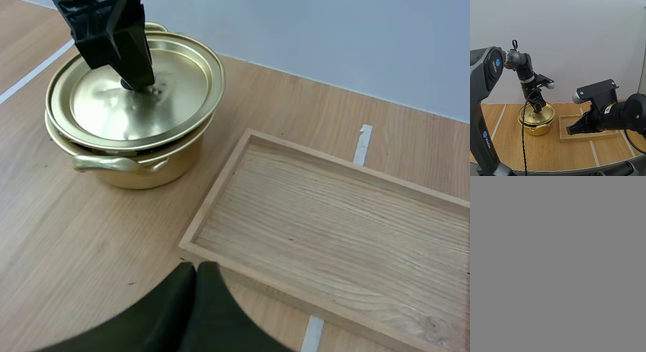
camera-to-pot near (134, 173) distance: 29 cm
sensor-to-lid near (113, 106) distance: 32 cm
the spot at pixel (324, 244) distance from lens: 31 cm
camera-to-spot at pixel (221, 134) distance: 40 cm
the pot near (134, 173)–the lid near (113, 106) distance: 7 cm
